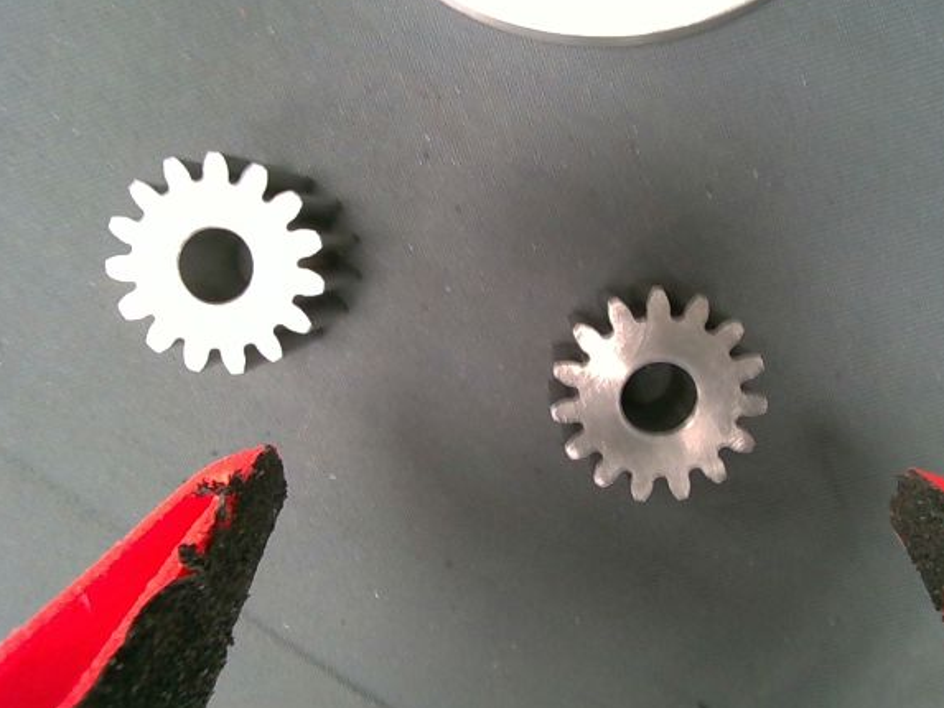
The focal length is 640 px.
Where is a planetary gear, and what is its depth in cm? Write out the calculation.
Location: (679, 343)
Edges: (579, 324), (719, 449)
Apparent size = sqrt((719 - 579)^2 + (449 - 324)^2) = 188 px
Real size: about 3.6 cm
Depth = focal length * real size / apparent size = 640 * 3.6 / 188 = 12.3 cm
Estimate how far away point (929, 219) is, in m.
0.14
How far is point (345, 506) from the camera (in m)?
0.15
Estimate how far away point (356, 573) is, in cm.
15.1
